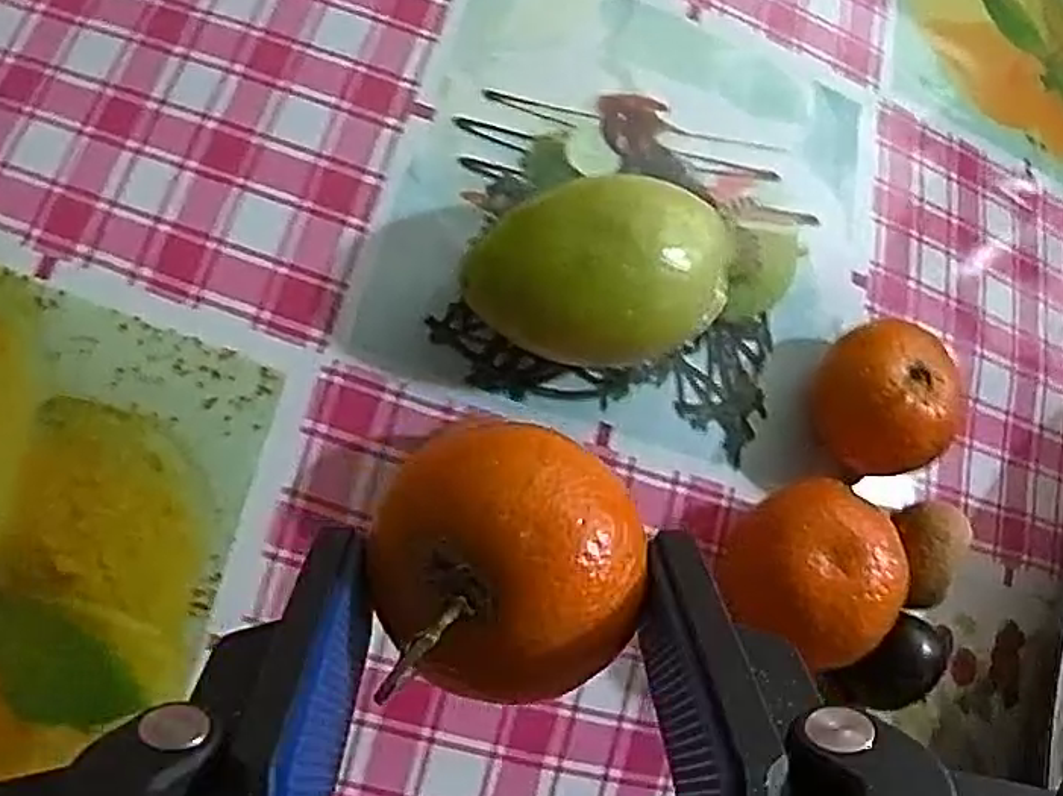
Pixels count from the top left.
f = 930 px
- If the image is read out row by row starting from the top, is the green fruit at <608, 269> reached after the orange at <498, 535>?
= no
- If the rule is 'grab the orange at <498, 535> unless it is closer to the camera than the green fruit at <608, 269>', should the orange at <498, 535> be grabbed?
= no
- If the gripper traveled in a straight line from the camera to each object, which trip would be shorter, the orange at <498, 535> or the green fruit at <608, 269>?
= the orange
